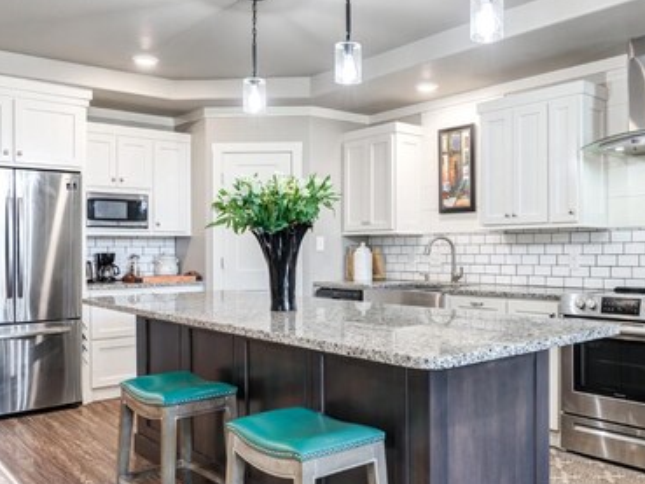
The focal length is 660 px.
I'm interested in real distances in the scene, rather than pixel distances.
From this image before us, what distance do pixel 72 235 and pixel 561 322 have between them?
13.2ft

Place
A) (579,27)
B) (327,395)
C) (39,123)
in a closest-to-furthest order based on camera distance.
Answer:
(327,395), (579,27), (39,123)

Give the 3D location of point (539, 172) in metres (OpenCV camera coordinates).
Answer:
(1.42, -0.46, 4.18)

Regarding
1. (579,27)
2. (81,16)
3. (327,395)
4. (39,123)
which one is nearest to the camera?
(327,395)

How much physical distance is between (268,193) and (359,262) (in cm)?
285

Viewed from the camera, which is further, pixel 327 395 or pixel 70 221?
pixel 70 221

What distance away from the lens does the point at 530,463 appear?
230 centimetres

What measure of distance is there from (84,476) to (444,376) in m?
2.41

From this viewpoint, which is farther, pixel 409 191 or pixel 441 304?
pixel 409 191

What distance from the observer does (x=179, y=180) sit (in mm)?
6164

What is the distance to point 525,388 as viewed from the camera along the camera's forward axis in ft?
7.48

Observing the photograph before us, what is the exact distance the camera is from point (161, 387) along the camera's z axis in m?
2.87

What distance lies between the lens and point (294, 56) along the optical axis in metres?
4.90

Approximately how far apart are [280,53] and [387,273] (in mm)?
2199

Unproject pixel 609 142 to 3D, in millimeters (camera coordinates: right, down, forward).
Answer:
(1680, -587, 3679)

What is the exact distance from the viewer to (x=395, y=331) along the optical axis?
2204 millimetres

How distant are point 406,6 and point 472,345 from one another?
2.62m

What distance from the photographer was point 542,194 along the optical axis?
13.7ft

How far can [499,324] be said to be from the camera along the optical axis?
89.9 inches

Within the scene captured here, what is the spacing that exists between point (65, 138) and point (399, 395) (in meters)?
3.99

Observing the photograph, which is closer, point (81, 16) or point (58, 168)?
point (81, 16)

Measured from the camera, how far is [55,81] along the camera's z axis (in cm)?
528

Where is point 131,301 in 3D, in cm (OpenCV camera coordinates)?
(-94, 30, 349)
